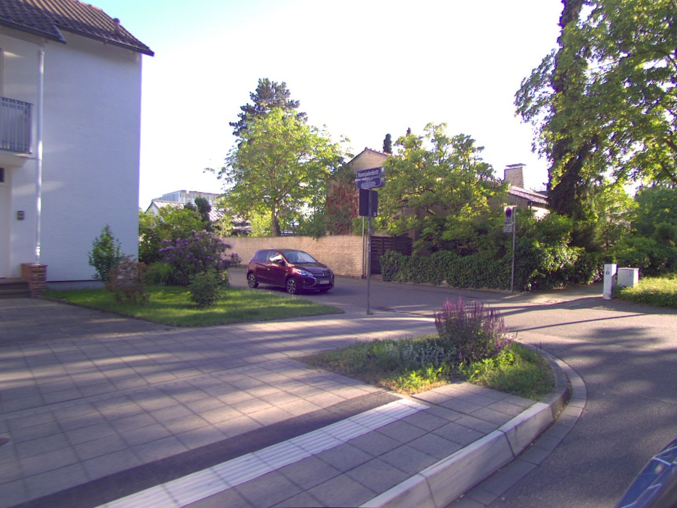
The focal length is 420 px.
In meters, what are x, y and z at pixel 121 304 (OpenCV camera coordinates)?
(-4.35, 0.97, 8.32)

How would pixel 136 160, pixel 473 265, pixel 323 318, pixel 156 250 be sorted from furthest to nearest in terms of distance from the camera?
pixel 473 265 → pixel 156 250 → pixel 136 160 → pixel 323 318

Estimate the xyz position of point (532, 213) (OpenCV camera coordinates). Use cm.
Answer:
(874, -176, 1911)

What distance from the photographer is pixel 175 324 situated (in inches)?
284

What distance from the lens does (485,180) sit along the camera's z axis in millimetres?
17338

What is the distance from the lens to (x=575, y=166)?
70.6ft

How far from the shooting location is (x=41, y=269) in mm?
9940

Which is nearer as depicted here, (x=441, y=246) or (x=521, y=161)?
(x=441, y=246)

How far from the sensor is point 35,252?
8.89 meters

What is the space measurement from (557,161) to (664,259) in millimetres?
14701

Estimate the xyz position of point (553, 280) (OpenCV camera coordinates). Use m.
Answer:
(8.63, 1.04, 17.11)

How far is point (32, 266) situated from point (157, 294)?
2.53m

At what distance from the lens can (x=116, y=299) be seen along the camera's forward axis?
846cm

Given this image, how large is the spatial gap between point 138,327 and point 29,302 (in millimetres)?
3359

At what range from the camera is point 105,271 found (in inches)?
383

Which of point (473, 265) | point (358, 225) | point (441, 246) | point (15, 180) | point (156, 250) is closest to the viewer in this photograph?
point (15, 180)

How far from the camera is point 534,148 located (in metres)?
18.5

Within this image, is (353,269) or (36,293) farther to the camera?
(353,269)

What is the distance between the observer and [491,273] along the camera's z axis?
638 inches

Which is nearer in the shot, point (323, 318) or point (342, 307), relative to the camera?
point (323, 318)

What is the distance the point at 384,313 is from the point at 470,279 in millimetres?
8082

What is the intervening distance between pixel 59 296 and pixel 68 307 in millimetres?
1032

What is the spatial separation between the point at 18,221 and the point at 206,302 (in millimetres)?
4996
